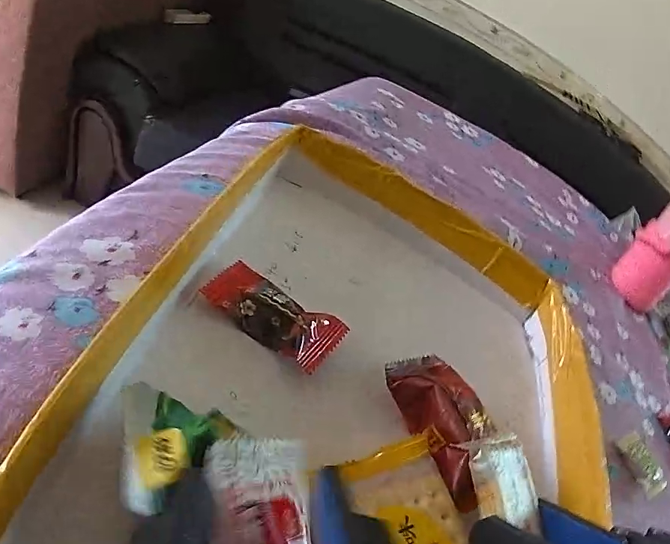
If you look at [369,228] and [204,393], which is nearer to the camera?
[204,393]

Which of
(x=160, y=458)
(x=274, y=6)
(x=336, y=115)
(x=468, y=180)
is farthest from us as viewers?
(x=274, y=6)

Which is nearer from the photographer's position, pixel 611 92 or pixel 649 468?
pixel 649 468

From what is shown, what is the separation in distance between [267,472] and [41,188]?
1.525m

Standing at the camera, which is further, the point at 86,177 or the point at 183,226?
the point at 86,177

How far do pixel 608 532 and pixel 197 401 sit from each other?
7.07 inches

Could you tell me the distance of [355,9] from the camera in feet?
4.635

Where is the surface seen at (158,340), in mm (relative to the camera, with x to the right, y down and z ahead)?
(-71, 26, 176)

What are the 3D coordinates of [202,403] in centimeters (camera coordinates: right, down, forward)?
(-5.0, 5.0, 16.7)

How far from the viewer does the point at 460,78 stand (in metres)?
1.443

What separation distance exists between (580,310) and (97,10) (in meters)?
1.315

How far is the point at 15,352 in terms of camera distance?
0.462ft

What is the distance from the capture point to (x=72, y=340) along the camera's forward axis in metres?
0.156

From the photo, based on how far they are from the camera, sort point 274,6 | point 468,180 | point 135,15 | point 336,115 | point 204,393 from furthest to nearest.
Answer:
point 274,6 > point 135,15 > point 468,180 > point 336,115 > point 204,393

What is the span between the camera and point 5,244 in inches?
41.97

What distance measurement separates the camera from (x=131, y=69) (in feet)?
3.485

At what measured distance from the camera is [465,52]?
1417 millimetres

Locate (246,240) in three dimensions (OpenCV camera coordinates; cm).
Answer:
(-4.7, -1.8, 24.8)

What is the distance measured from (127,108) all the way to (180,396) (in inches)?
46.28

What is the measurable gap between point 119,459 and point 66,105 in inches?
54.04

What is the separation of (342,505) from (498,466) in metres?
0.097

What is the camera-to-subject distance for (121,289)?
0.185m

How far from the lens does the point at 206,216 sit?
0.623ft
